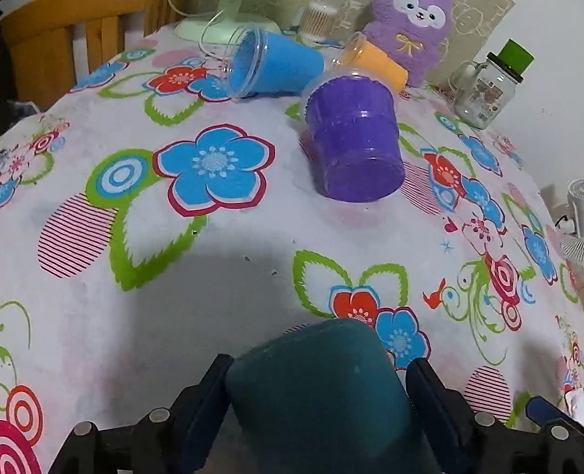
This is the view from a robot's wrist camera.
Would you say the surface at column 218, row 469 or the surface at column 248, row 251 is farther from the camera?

surface at column 248, row 251

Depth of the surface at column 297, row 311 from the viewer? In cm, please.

14.7

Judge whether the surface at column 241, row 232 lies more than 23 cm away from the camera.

no

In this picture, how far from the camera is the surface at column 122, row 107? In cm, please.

21.4

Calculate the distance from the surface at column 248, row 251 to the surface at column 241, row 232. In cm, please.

1.4

